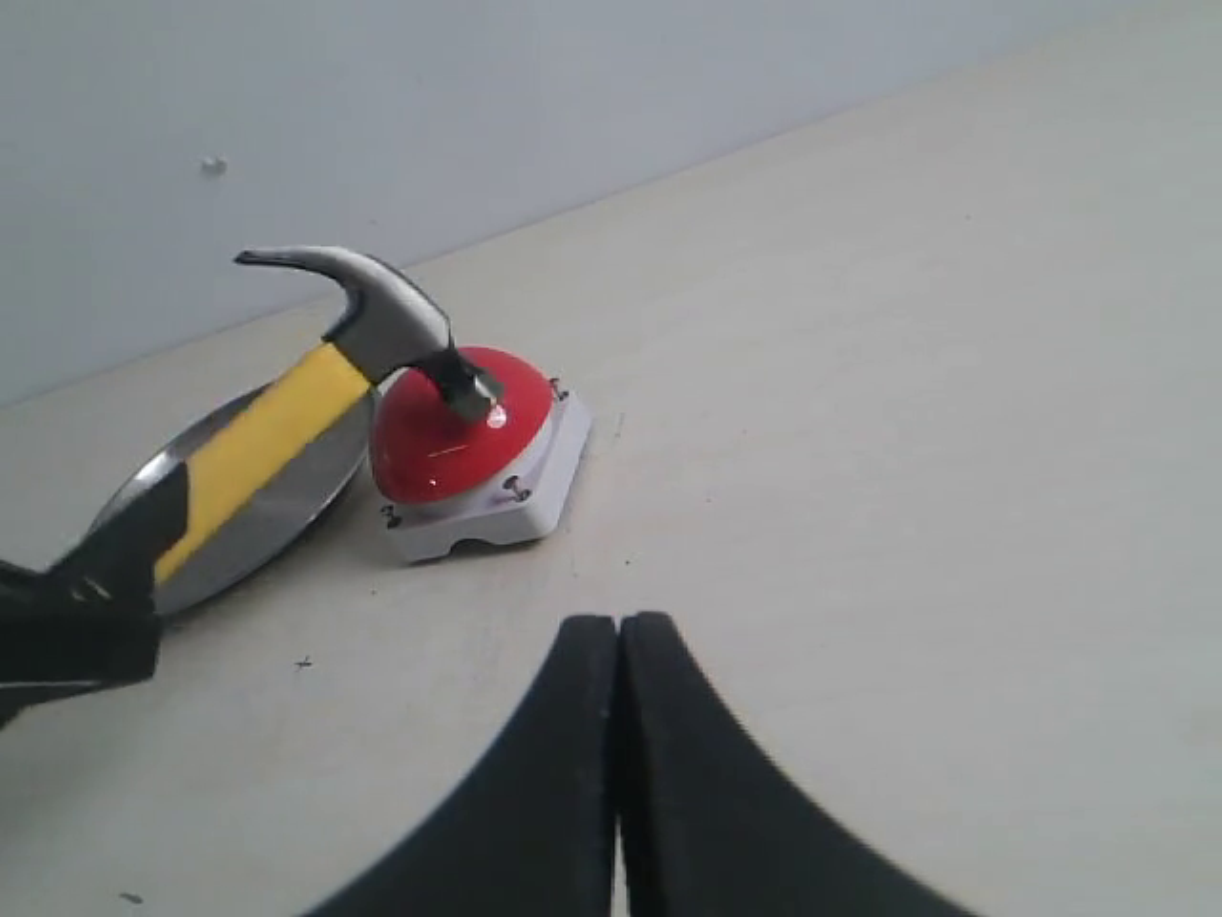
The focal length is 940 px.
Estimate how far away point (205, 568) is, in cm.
53.0
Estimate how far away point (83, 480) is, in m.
0.708
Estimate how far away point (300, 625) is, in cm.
45.2
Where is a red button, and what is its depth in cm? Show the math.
Pixel: (430, 457)
Endpoints: (370, 459), (549, 383)
Size in pixels = sqrt((549 - 370)^2 + (459 - 383)^2) = 194 px
Physical size: about 9.0 cm
Distance = focal length * physical size / size in pixels = 940 * 9.0 / 194 = 43.6 cm
